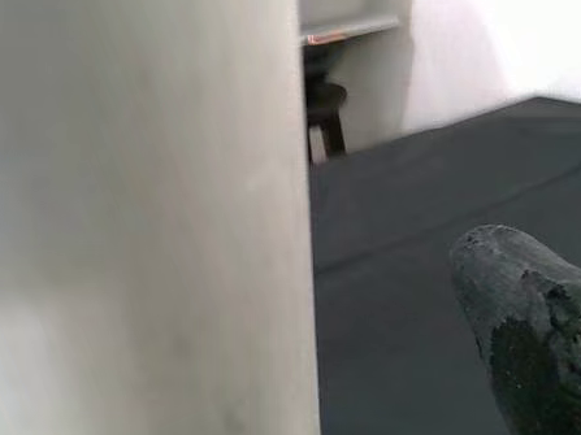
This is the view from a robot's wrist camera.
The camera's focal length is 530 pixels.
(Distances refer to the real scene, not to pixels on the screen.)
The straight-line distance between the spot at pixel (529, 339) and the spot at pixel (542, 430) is 1.1 cm.
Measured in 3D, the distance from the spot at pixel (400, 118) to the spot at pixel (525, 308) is 92.4 cm.
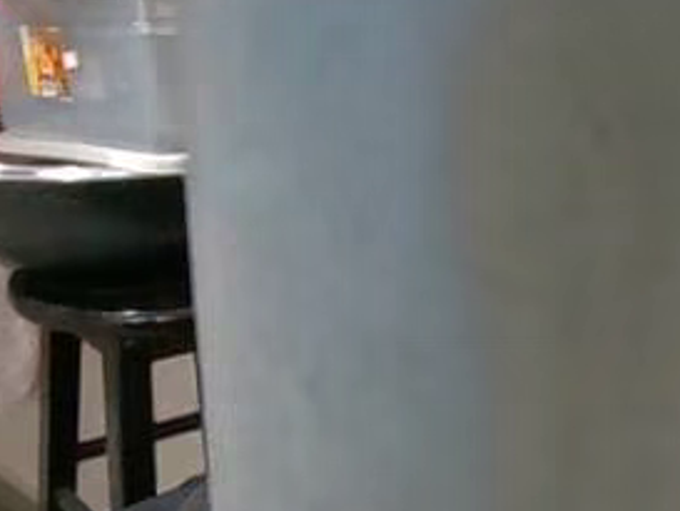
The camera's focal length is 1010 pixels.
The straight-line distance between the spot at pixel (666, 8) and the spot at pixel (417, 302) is 1.8 cm.
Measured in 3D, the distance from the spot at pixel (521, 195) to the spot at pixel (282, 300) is 1.5 cm.
